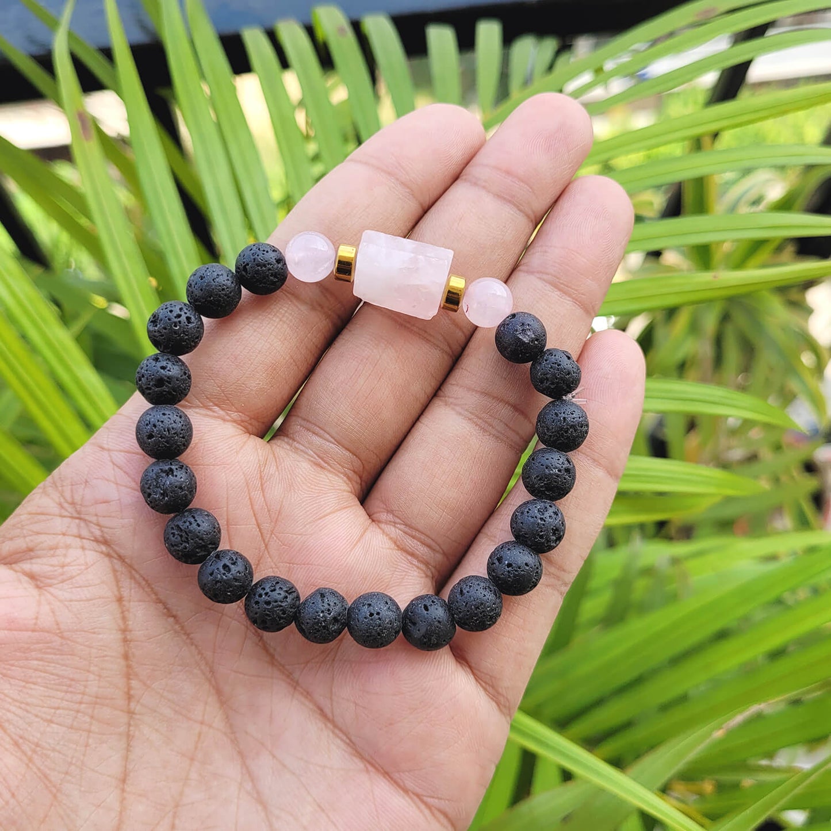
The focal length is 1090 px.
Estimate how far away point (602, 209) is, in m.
0.167
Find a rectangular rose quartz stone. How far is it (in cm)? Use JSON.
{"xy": [401, 274], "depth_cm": 16.7}
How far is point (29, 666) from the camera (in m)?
0.147
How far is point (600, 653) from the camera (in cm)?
16.6
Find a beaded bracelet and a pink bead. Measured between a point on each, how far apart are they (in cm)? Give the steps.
Beaded bracelet: at (405, 294), depth: about 16.9 cm
Pink bead: at (310, 257), depth: about 16.9 cm
Offset in the image plane: about 1.6 cm
Depth offset = 16.9 - 16.9 = 0.0 cm
Total distance = sqrt(offset in the image plane^2 + depth offset^2) = sqrt(1.6^2 + 0.0^2) = 1.6 cm
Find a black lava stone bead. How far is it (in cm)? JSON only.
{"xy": [192, 535], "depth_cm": 15.6}
